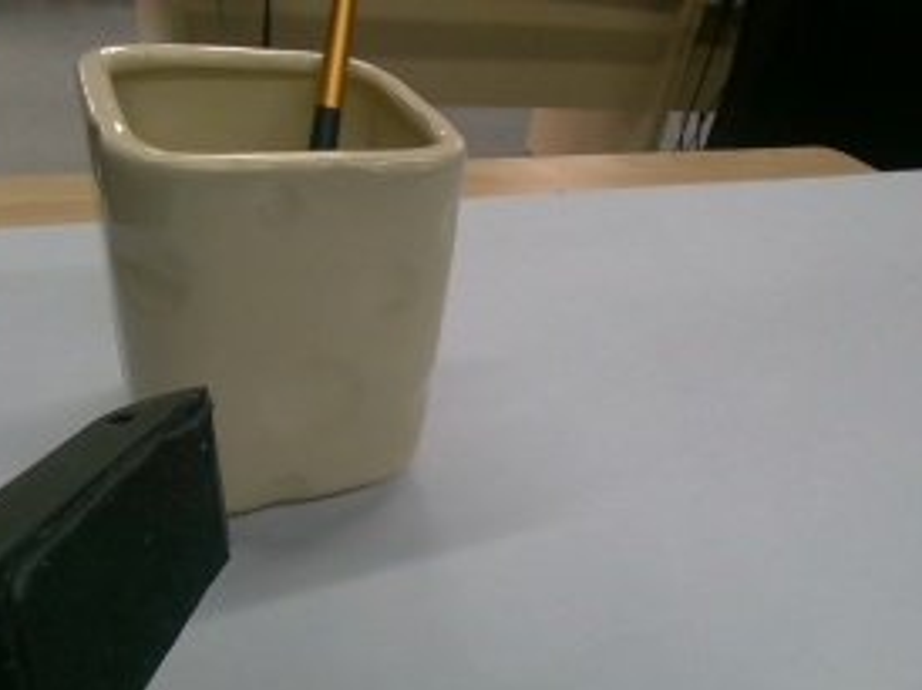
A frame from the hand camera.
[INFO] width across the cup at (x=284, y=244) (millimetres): 79
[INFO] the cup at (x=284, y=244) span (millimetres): 128
